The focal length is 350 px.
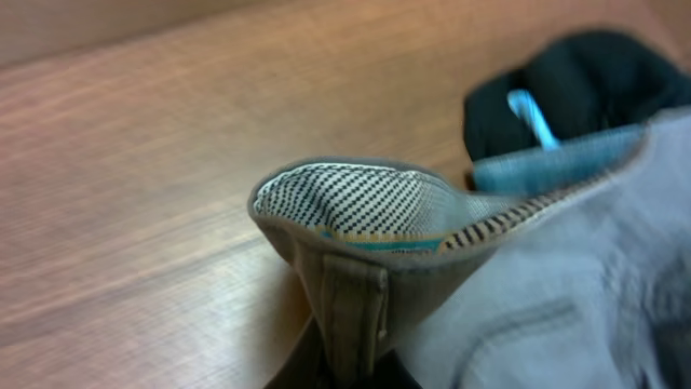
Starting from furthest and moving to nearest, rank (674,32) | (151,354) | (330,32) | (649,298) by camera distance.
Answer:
(674,32) > (330,32) > (151,354) > (649,298)

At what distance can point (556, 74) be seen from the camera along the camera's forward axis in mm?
265

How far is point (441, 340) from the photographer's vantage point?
204mm

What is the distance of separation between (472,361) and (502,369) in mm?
15

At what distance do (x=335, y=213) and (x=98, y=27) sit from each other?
0.222 m

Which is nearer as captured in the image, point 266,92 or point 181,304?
point 181,304

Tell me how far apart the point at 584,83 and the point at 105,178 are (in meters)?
0.346

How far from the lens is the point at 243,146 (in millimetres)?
243

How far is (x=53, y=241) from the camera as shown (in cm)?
21.2

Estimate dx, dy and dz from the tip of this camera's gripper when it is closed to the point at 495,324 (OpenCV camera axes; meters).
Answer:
(0.082, 0.035, 0.091)

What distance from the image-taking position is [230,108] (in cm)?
24.7

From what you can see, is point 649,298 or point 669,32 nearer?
point 649,298

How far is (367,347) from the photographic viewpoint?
6.6 centimetres

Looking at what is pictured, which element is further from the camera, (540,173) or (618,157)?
(540,173)

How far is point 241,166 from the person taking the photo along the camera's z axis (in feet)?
0.786

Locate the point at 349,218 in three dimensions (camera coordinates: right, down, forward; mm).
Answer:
(3, 9, 128)

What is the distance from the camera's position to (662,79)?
0.836 feet

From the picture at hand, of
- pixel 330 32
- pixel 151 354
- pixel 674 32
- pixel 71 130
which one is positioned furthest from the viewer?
pixel 674 32

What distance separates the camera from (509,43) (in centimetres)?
29.7

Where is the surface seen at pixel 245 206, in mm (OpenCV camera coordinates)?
(-64, 9, 233)

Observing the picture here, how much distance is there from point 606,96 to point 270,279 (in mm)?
278

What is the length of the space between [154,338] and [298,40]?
0.227 meters

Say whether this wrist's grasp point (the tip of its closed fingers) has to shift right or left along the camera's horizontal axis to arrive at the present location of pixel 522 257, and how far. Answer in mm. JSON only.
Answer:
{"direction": "right", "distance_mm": 96}

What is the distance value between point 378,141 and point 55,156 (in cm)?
21.4

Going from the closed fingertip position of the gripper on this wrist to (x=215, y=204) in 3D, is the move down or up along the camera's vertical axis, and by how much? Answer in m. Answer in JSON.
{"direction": "up", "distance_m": 0.027}

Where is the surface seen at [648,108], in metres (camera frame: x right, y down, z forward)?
(0.221, -0.061, 0.251)

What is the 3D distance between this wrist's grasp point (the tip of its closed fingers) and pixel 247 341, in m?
0.147
